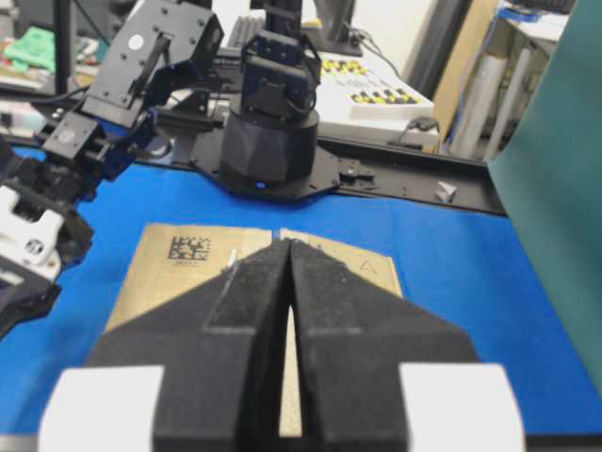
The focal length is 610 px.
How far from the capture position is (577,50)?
78.4 centimetres

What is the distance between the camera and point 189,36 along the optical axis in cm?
48.6

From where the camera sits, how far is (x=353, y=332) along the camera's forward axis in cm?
7.6

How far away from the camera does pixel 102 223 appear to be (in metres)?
0.681

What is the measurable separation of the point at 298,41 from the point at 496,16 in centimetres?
230.6

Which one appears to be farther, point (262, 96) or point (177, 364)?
point (262, 96)

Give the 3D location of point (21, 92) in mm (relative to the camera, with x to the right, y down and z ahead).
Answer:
(-437, -209, 956)

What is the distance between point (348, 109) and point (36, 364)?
84.8cm

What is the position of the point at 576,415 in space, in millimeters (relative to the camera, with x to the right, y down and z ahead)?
(250, 172, 554)

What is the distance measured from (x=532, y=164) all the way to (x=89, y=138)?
2.088ft

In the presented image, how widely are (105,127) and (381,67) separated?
1.132m

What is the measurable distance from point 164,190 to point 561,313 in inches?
19.38

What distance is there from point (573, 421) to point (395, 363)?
55.2 centimetres

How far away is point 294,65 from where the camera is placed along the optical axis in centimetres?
70.3

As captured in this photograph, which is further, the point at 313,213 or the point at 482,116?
the point at 482,116

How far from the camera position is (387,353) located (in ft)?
0.238

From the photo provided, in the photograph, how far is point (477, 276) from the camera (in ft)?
2.371

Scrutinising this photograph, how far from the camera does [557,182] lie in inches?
30.83

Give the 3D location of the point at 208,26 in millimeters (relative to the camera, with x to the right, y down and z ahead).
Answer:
(-75, -161, 496)

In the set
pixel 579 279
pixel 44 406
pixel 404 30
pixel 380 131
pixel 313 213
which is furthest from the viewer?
pixel 404 30

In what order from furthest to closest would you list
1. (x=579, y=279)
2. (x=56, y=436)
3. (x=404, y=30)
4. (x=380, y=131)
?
(x=404, y=30) > (x=380, y=131) > (x=579, y=279) > (x=56, y=436)

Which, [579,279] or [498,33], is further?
[498,33]

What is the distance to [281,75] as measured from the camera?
70.5cm
